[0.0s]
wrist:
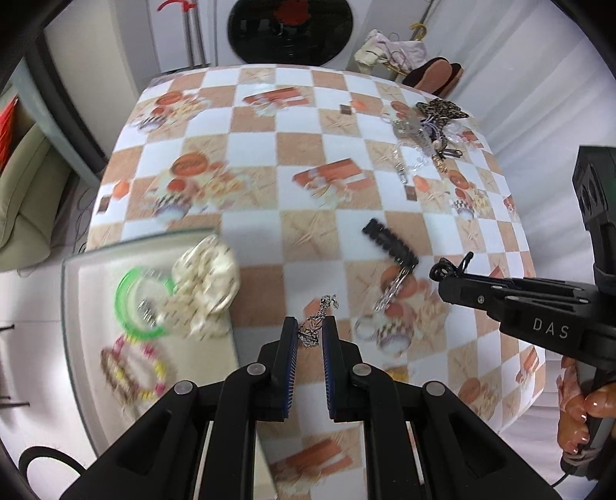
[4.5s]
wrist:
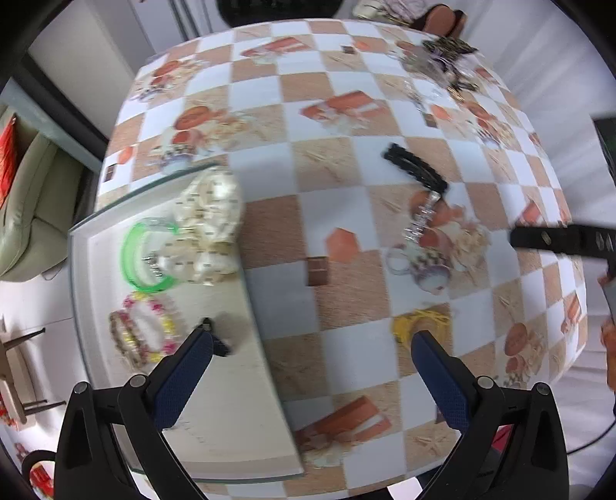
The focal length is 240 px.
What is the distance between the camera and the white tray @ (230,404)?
approx. 18.2 cm
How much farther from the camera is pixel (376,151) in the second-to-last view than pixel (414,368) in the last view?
12.3 cm
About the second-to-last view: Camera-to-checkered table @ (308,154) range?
approx. 29.5 cm
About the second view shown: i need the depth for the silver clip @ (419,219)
approx. 21.3 cm
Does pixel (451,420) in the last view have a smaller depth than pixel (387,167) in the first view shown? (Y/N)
Y
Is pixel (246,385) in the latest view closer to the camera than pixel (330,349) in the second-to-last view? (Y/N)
N
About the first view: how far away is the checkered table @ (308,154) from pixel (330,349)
approx. 27.2 cm
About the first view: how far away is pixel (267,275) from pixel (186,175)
approx. 16.7 cm
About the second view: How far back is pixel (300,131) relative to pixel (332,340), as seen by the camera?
approx. 3.0 cm
